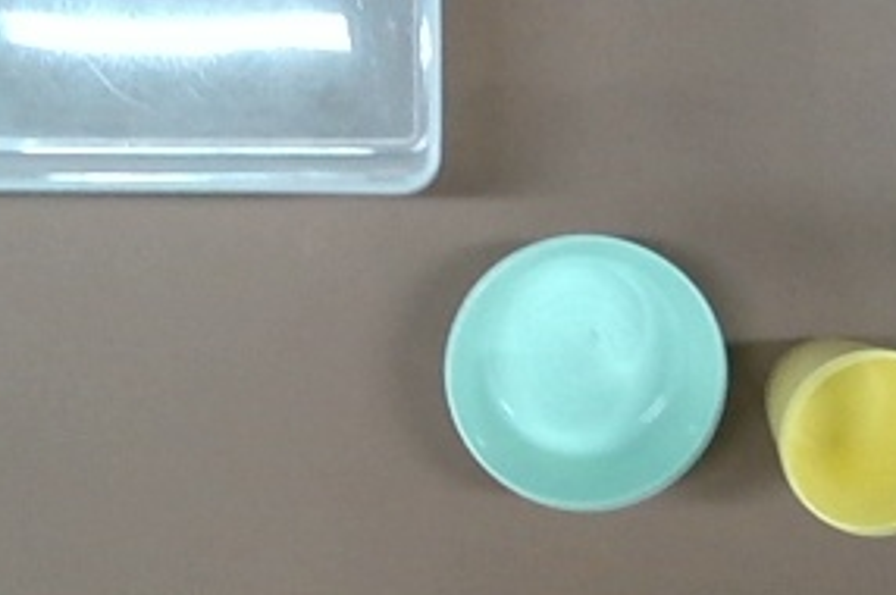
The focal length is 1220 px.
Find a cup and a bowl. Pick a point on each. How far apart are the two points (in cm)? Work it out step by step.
Cup: at (878, 433), depth: about 52.1 cm
Bowl: at (584, 374), depth: about 55.2 cm
Gap in the image plane: about 12.8 cm
Depth gap = 55.2 - 52.1 = 3.1 cm
Straight-line distance = sqrt(gap in the image plane^2 + depth gap^2) = sqrt(12.8^2 + 3.1^2) = 13.2 cm
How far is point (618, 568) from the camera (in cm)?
57.0
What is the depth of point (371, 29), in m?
0.531
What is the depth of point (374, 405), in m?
0.555
